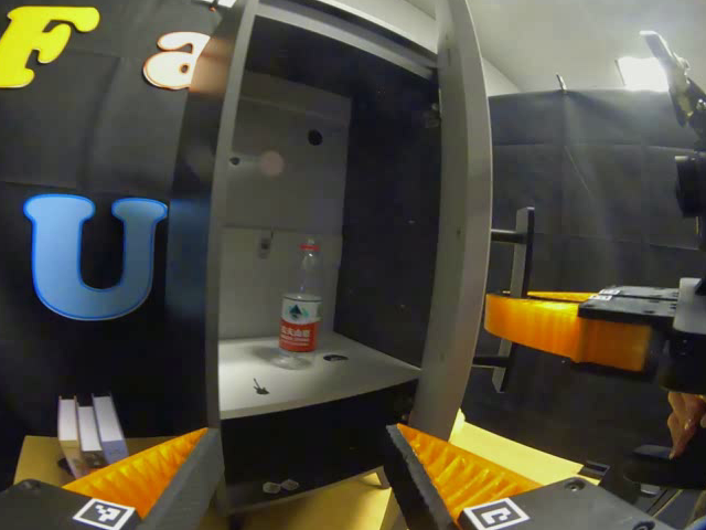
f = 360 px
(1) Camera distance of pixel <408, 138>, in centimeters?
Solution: 61.7 cm.
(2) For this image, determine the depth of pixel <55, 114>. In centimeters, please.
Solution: 48.2 cm.
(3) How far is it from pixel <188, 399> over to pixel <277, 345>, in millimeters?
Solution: 231 mm.
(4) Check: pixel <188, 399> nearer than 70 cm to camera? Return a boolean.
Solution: True
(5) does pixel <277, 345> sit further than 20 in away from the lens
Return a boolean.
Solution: True
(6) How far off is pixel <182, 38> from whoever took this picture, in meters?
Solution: 0.666 m.
